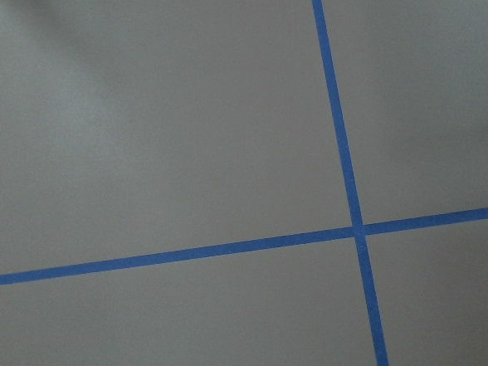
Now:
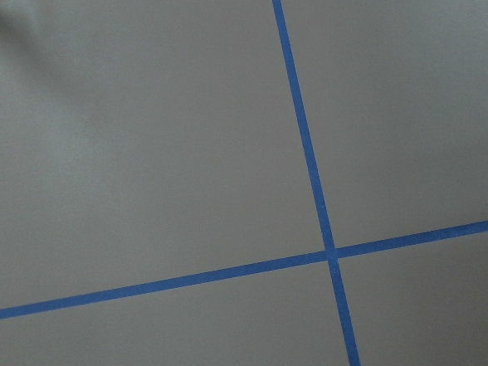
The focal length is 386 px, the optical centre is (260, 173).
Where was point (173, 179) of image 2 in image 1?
[192, 145]
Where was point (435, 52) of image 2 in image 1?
[480, 19]
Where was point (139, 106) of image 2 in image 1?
[157, 66]
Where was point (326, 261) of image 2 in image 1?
[353, 238]
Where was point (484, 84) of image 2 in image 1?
out of view
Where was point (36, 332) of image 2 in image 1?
[42, 299]
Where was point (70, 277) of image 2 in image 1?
[78, 243]
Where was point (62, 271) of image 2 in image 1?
[71, 237]
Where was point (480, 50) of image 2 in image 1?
out of view
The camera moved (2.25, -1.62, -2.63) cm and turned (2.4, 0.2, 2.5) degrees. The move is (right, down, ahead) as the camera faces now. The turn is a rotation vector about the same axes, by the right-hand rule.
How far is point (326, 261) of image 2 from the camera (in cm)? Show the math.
Same point in image 1: (353, 238)
Lens distortion: small
With the camera's turn undone = (353, 238) rotated by (-2.4, -0.2, -2.5) degrees = (355, 251)
Disparity in x = 355 - 326 = 29 px
Pixels from centre = 355 - 260 = 95 px
Depth = (focal length · move right - pixels from centre · move ahead) / disparity = (386 · 2.25 - 95 · (-2.63)) / 29 = (868.5 - (-249.85)) / 29 = 1118.35 / 29 = 38.6 cm
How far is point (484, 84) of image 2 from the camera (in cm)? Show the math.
Same point in image 1: out of view, so can't triangulate
Estimated depth ≈ 40.4 cm
